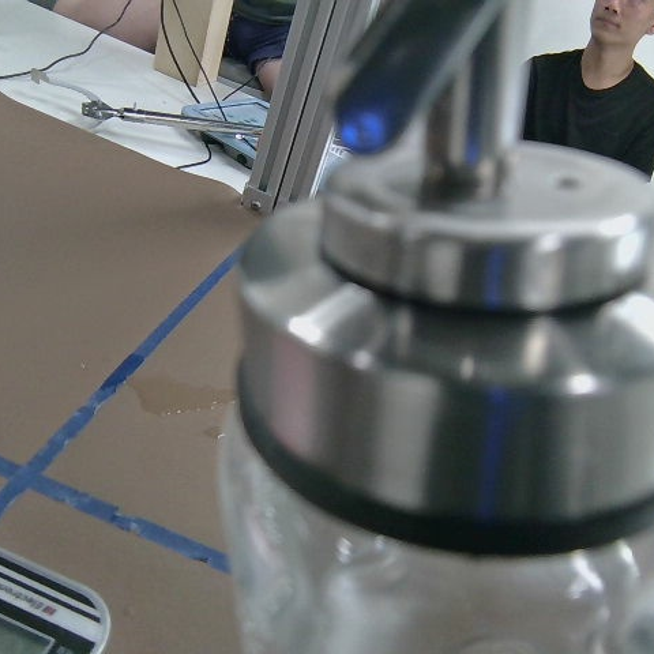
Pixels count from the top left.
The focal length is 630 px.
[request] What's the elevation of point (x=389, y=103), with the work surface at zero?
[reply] 23.4cm.
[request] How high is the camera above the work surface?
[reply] 28.0cm.
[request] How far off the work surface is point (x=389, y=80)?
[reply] 24.0cm.
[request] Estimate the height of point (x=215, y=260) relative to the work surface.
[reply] 0.0cm.
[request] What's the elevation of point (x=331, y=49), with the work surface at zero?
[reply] 17.5cm.
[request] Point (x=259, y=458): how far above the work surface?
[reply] 6.0cm.
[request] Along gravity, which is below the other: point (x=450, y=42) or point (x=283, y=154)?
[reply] Point (x=283, y=154).
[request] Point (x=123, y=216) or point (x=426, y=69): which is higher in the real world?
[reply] Point (x=426, y=69).
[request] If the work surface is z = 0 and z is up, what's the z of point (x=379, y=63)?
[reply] 24.3cm.
